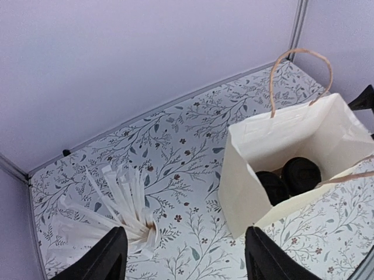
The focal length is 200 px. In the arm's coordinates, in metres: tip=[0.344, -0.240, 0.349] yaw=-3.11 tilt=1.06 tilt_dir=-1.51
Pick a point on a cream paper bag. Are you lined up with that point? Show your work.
Cream paper bag: at (263, 146)
Spot straight below the gripper: (195, 254)
Offset right in the image ≈ 0.118 m
Offset up in the image ≈ 0.154 m
Image right, in the arm's axes = (cos(yaw), sin(yaw)) = (cos(-3.11), sin(-3.11)) = (-1.000, -0.032)
Image up, in the arm's axes = (-sin(yaw), cos(yaw)) = (0.032, -1.000)
Move = offset right * image right + offset up * image up = 0.118 * (-1.000, -0.032) + 0.154 * (0.032, -1.000) = (-0.113, -0.158) m
Goal = tip + move = (0.344, -0.240) + (-0.113, -0.158) = (0.231, -0.398) m
Distance to move = sqrt((-0.113)^2 + (-0.158)^2) = 0.194 m
Lined up (within 0.02 m)? 0.194 >= 0.02, so no
